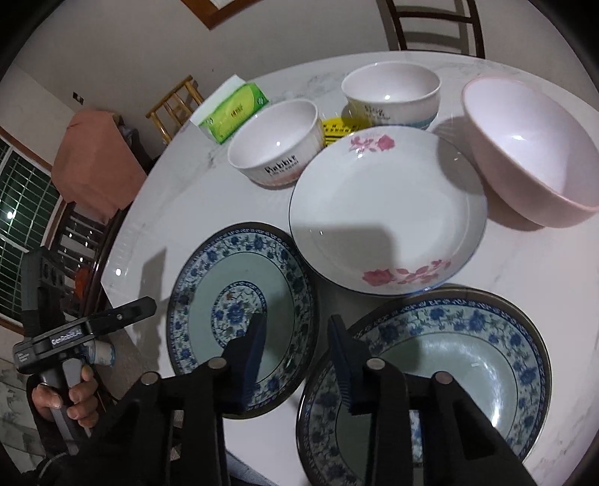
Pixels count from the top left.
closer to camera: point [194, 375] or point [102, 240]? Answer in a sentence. Point [194, 375] is closer to the camera.
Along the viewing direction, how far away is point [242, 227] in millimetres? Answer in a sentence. Point [242, 227] sits about 239 mm away.
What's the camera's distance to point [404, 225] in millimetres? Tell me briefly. Approximately 183 mm.
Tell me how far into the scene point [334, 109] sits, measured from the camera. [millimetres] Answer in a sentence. I'd say 287 mm.
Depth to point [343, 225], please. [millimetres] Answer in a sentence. It's about 210 mm away.
